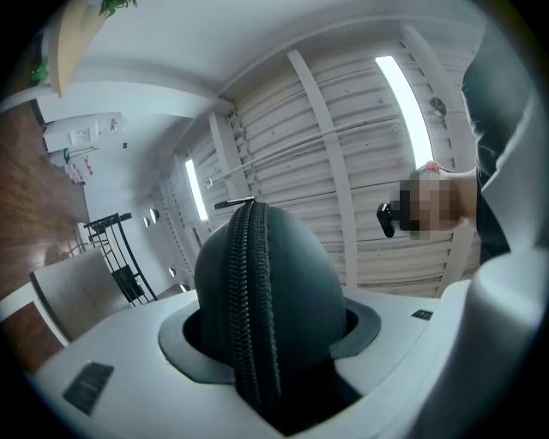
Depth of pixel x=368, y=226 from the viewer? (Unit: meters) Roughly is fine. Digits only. 1.50
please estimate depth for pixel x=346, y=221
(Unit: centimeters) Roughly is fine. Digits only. 138
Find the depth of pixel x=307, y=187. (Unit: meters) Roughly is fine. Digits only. 1.76
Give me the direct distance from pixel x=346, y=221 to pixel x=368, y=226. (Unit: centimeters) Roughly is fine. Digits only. 46
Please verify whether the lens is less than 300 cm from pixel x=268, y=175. yes
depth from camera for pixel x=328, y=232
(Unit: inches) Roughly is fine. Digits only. 71
